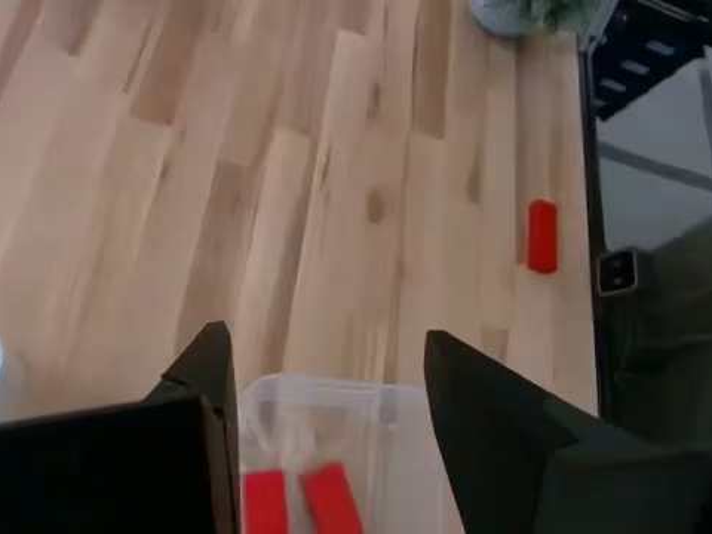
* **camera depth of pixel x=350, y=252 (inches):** 17
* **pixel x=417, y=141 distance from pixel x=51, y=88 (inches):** 13
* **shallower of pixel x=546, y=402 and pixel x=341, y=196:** pixel x=546, y=402
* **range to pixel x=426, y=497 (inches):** 15
